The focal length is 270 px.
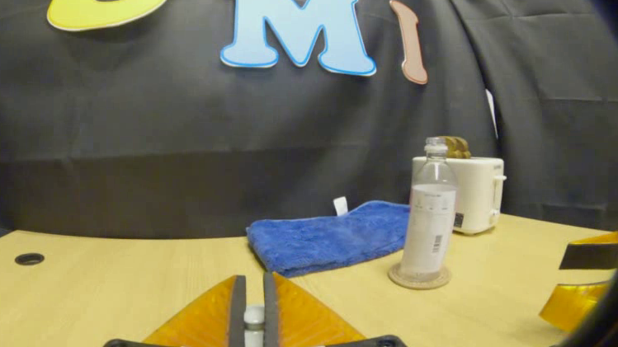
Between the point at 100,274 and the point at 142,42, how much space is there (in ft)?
1.624

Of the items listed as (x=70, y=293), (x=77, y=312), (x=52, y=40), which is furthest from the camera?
(x=52, y=40)

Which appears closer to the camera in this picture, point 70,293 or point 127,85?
point 70,293

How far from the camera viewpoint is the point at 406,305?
25.9 centimetres

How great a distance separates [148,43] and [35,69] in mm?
270

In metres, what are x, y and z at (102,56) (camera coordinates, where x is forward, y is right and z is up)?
(0.353, -0.396, 0.268)

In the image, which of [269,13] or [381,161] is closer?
[269,13]

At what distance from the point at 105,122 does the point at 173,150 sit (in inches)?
6.04

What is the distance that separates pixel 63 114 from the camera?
1.070ft

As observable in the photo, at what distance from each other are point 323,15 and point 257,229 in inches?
22.74

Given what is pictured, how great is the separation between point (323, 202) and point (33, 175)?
637 mm

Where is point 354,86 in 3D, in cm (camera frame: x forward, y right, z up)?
(58.4, 11.4, 22.9)

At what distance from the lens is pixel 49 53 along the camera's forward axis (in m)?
0.282

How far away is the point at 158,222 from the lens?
44.2 cm

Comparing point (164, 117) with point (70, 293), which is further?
point (164, 117)

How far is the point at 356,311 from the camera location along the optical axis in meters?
0.258

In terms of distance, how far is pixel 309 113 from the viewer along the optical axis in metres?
0.546

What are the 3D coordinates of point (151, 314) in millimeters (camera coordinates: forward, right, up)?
(210, -159, -181)

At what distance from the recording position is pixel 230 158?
0.486m

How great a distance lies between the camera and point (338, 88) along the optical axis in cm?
56.9

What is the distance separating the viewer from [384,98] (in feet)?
2.035

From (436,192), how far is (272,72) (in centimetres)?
41.1

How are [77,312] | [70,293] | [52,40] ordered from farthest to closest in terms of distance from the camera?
[52,40] → [70,293] → [77,312]
